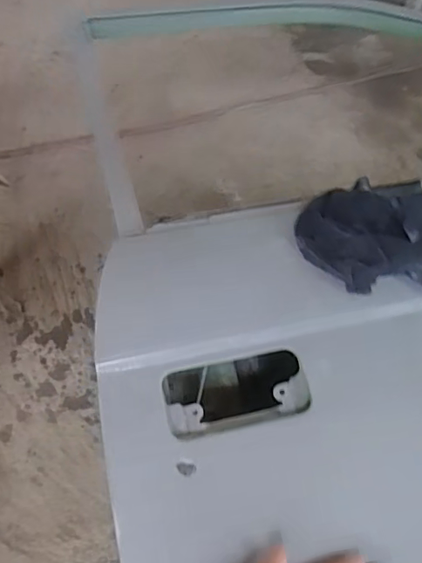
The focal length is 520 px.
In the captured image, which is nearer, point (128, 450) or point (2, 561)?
point (128, 450)

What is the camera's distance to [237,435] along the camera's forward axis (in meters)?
0.46

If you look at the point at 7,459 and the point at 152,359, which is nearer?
the point at 152,359

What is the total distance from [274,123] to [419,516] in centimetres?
117.3

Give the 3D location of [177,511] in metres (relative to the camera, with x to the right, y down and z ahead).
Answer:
(-0.031, 0.206, 0.440)

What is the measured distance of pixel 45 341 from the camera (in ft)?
3.74

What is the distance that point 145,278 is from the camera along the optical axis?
1.804ft

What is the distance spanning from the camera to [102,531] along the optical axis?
96.9 cm

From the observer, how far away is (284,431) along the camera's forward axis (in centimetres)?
46.5

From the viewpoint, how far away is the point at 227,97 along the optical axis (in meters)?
1.44

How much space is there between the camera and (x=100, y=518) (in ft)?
3.21

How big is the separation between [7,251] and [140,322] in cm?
84.1

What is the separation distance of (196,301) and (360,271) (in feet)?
0.56

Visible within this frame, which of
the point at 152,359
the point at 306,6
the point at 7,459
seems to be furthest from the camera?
the point at 7,459

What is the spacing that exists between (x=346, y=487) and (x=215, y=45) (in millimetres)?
1364

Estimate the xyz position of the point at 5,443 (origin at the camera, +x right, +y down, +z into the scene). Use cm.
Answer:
(-41.9, 33.3, 104.9)

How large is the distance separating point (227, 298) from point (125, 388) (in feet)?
0.45

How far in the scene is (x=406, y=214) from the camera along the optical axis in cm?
53.2

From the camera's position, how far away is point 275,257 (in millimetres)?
558

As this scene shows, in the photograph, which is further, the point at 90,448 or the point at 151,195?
the point at 151,195

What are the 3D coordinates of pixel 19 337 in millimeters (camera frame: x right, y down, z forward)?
(-414, 126, 1148)

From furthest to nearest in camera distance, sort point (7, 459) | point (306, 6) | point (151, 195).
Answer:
point (151, 195) > point (7, 459) > point (306, 6)

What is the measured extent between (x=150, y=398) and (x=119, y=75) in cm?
119.8
